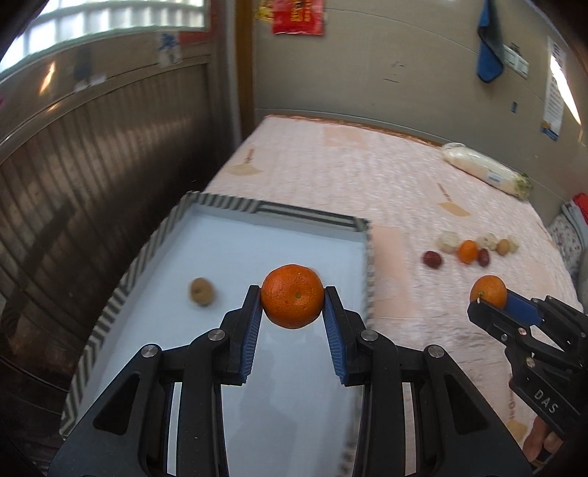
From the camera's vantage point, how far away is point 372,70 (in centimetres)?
54.4

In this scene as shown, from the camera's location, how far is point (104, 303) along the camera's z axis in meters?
0.265

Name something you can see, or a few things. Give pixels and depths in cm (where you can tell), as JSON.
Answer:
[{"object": "dark ribbed wall panel", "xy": [92, 176]}, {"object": "orange mandarin", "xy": [291, 295], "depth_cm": 10.4}, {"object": "striped-rim box", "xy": [279, 210], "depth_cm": 25.4}]

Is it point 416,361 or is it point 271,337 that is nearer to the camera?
point 416,361

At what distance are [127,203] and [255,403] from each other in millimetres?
356

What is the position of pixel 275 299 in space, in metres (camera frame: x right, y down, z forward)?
(-0.007, 0.028, 0.104)

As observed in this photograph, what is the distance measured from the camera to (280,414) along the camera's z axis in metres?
0.135

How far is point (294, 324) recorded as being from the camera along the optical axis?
105 millimetres

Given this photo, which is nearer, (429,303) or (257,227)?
(429,303)

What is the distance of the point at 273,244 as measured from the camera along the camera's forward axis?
0.251m

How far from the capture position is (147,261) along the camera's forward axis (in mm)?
202

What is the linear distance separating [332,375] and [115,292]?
203 millimetres

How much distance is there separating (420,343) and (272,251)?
18.3cm

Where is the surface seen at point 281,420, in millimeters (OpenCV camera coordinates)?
(-7, 138, 131)

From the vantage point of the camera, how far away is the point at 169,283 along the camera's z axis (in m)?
0.210

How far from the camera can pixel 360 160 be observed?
0.411m

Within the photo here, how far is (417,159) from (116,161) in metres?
0.610

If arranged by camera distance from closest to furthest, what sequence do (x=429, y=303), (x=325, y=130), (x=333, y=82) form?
(x=429, y=303), (x=325, y=130), (x=333, y=82)
